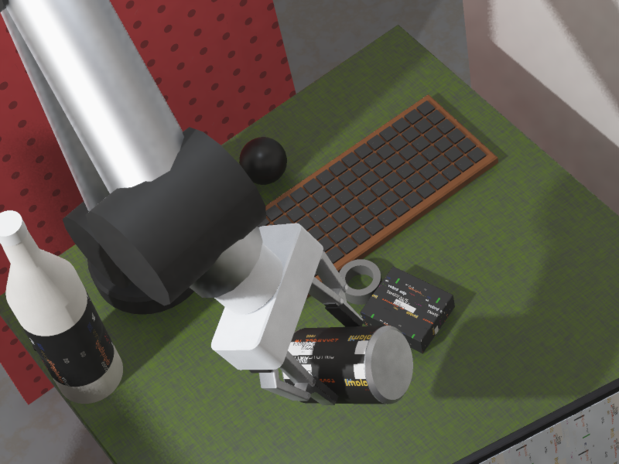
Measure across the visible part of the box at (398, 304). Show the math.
Real size ≈ 8.3 cm
Opposite edges: (374, 292), (441, 326)
Size in the image = √((441 - 374)² + (326 - 292)²) = 75 px
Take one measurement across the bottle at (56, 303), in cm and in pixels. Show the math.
Real size ≈ 7.4 cm
Opposite edges: (19, 323), (84, 289)
Size in the image = √((84 - 19)² + (323 - 289)²) = 73 px
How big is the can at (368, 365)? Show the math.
Real size ≈ 10.6 cm
Opposite edges: (302, 365), (412, 365)
Size in the image = 412 - 302 = 110 px
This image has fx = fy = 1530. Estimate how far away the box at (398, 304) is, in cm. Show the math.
Depth = focal length × real size / size in the image = 1530 × 8.3 / 75 = 169.3 cm
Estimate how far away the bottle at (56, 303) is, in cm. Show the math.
Depth = focal length × real size / size in the image = 1530 × 7.4 / 73 = 155.1 cm
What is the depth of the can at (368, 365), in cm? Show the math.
Depth = focal length × real size / size in the image = 1530 × 10.6 / 110 = 147.4 cm
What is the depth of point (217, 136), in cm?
246.6
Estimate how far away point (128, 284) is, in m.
1.69
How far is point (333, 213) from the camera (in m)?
1.78
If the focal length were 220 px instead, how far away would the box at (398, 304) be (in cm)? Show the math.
Depth = focal length × real size / size in the image = 220 × 8.3 / 75 = 24.3 cm
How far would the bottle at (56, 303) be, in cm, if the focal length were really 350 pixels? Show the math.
Depth = focal length × real size / size in the image = 350 × 7.4 / 73 = 35.5 cm
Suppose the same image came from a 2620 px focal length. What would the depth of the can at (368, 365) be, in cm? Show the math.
Depth = focal length × real size / size in the image = 2620 × 10.6 / 110 = 252.5 cm
